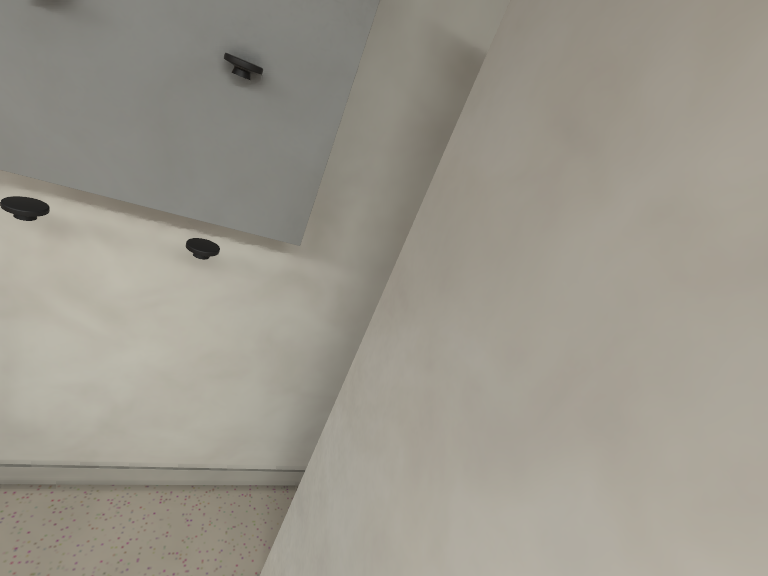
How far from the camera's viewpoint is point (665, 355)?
494mm

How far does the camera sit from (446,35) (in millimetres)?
1435

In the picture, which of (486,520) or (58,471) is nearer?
(486,520)

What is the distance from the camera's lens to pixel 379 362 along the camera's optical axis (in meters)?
1.213

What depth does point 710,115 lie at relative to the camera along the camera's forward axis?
19.87 inches

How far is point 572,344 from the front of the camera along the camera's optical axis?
0.617 m

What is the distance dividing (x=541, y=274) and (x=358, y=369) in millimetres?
798

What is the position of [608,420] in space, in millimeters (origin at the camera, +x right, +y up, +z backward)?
(304, -180, -541)

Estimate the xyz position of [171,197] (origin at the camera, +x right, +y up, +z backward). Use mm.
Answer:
(-645, 275, -1213)

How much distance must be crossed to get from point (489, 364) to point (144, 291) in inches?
56.21

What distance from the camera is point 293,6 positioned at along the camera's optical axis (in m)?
1.064

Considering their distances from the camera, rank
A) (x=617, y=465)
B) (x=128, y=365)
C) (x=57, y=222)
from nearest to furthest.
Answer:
1. (x=617, y=465)
2. (x=57, y=222)
3. (x=128, y=365)

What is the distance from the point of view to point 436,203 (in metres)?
1.099

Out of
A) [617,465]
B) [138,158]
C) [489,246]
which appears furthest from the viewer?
[138,158]

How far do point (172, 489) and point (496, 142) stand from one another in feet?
7.539

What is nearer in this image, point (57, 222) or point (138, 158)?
point (138, 158)

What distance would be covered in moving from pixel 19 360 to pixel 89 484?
78.3 centimetres

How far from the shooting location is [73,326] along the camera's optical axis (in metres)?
1.587

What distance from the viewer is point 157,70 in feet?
3.455

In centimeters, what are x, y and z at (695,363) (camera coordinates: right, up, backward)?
(36.1, -8.8, -46.3)

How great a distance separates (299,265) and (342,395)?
603 mm

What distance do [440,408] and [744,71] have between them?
73.5 centimetres
